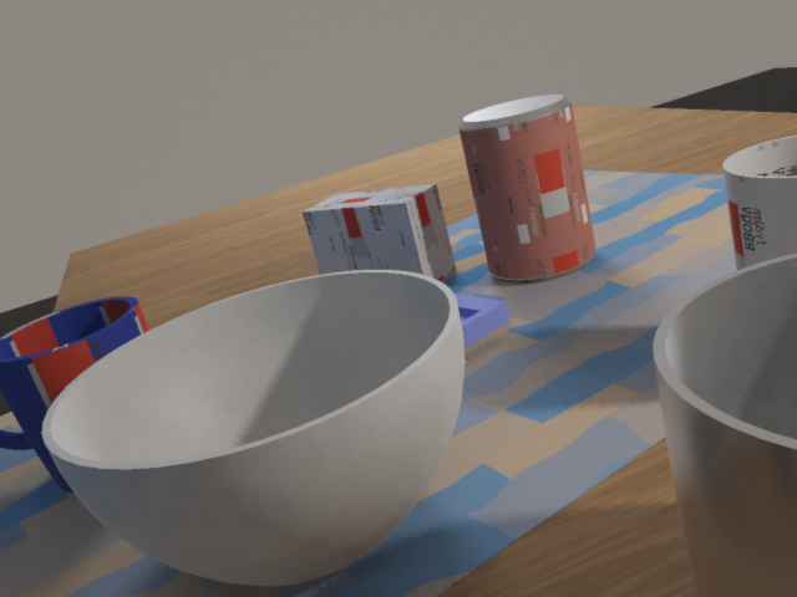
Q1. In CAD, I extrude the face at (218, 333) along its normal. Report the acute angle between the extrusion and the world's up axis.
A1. 82°.

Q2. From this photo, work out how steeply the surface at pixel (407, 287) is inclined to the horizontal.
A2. 88°.

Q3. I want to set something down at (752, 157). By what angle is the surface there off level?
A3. 89°.

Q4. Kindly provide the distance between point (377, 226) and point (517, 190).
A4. 108 mm.

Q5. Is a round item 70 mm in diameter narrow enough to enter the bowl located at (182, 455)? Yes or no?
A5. Yes.

